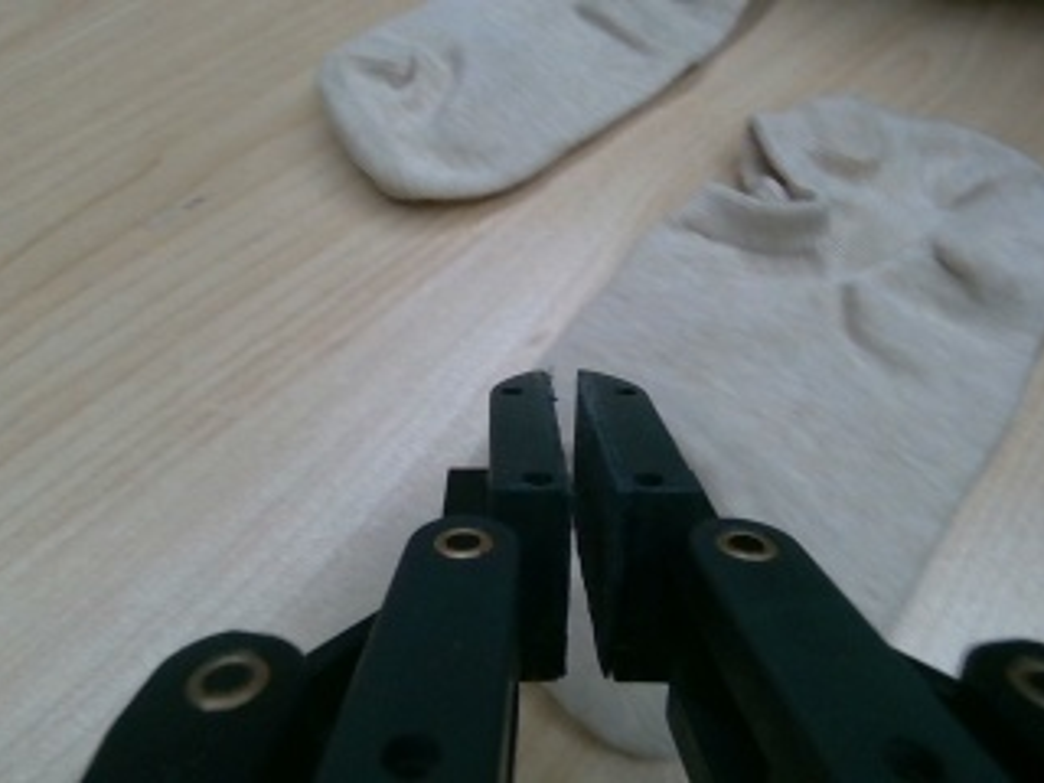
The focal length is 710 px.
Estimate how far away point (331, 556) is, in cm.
13.1
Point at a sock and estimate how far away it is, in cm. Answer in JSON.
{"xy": [820, 318], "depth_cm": 15.5}
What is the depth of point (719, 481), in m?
0.137
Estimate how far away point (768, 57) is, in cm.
21.1
